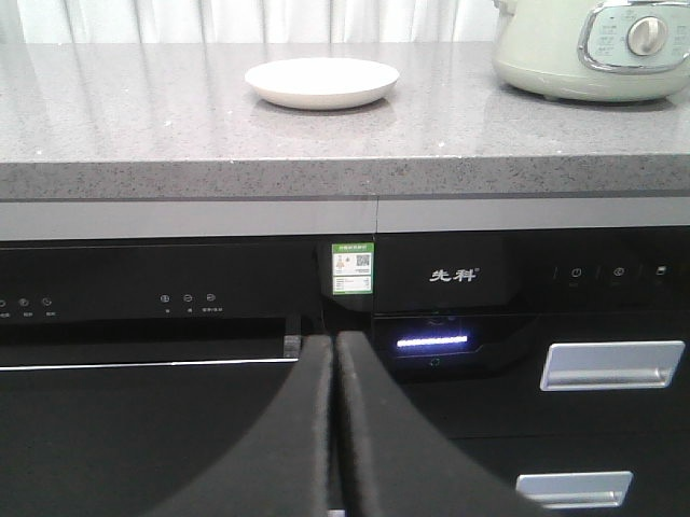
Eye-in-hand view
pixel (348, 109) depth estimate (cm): 64.3
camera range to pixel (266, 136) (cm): 56.1
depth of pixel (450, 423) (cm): 69.7
